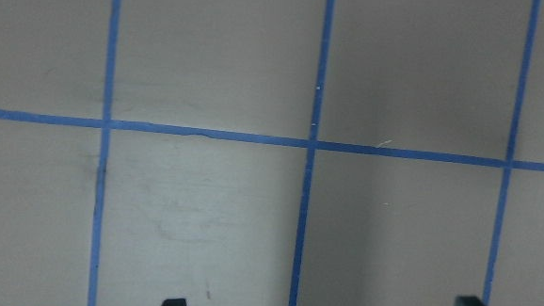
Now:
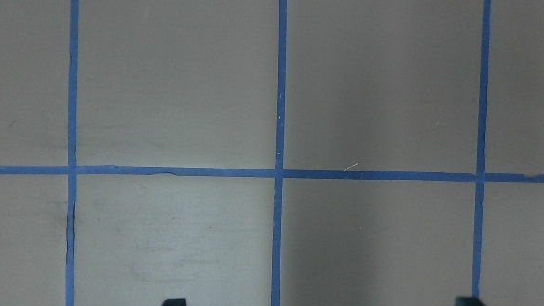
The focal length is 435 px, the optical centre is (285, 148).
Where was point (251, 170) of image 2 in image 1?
[285, 139]
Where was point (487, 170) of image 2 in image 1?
[515, 158]
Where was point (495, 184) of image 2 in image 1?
[522, 171]
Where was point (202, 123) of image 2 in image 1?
[240, 88]
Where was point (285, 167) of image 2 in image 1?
[319, 138]
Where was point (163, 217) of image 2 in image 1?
[193, 178]
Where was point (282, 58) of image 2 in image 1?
[326, 29]
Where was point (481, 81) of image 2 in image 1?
[521, 69]
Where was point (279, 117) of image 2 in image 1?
[317, 88]
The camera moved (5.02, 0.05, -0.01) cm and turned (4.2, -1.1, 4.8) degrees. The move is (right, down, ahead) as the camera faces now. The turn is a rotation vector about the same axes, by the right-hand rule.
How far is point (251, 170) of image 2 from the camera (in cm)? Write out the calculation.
Match in image 1: (285, 139)
Lens distortion: small
Without the rotation = (285, 139) rotated by (-4.2, 1.1, -4.8) degrees = (294, 171)
Disparity in x = 294 − 251 = 43 px
Pixels from centre = 294 − 285 = 9 px
Depth = (focal length × move right − pixels from centre × move ahead) ÷ disparity = (435 × 5.02 − 9 × (-0.01)) ÷ 43 = (2183.7 − (-0.09)) ÷ 43 = 2183.79 ÷ 43 = 50.8 cm
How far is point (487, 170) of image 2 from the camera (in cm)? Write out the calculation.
Match in image 1: (515, 158)
Lens distortion: small
Without the rotation = (515, 158) rotated by (-4.2, 1.1, -4.8) degrees = (528, 170)
Disparity in x = 528 − 487 = 41 px
Pixels from centre = 528 − 285 = 243 px
Depth = (focal length × move right − pixels from centre × move ahead) ÷ disparity = (435 × 5.02 − 243 × (-0.01)) ÷ 41 = (2183.7 − (-2.43)) ÷ 41 = 2186.13 ÷ 41 = 53.3 cm
